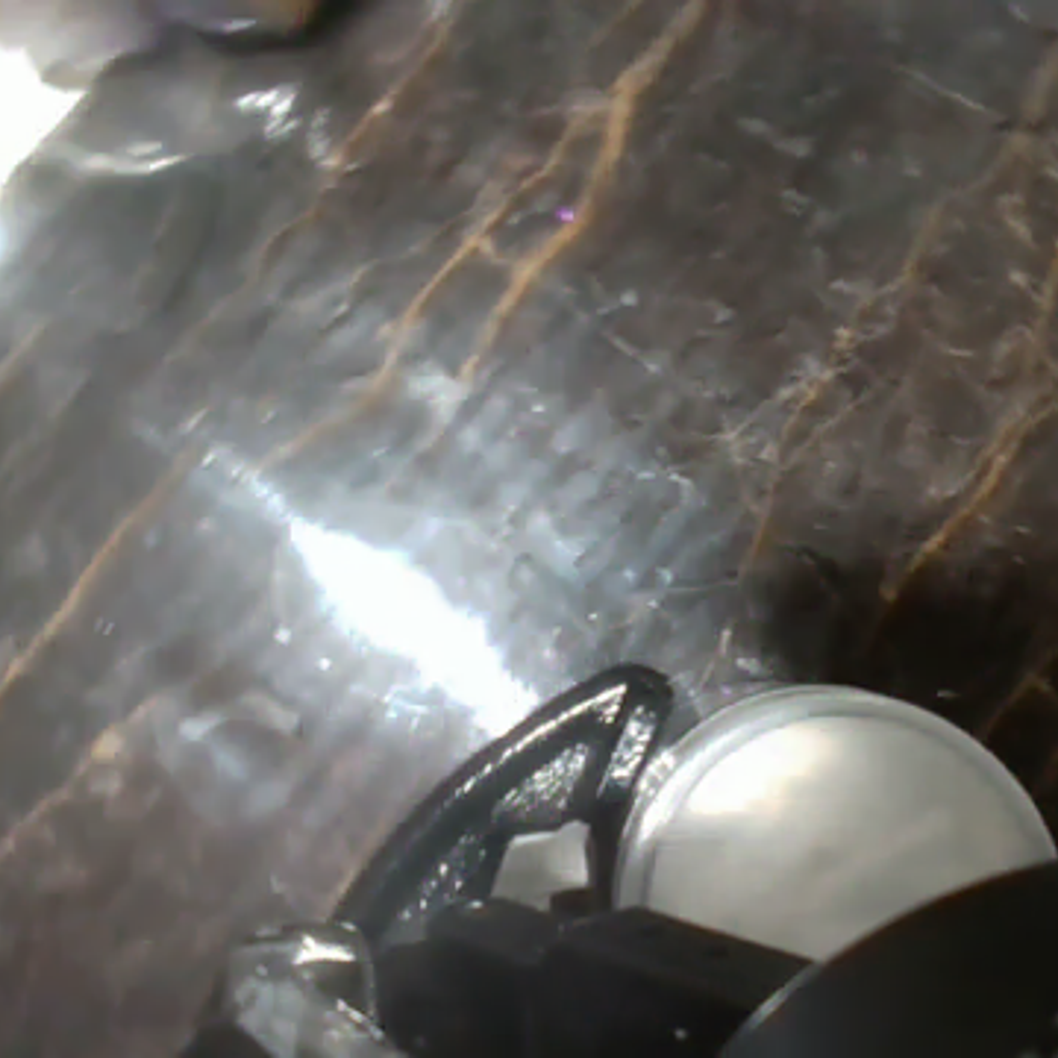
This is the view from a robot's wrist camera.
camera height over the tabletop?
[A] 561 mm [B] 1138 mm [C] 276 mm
[C]
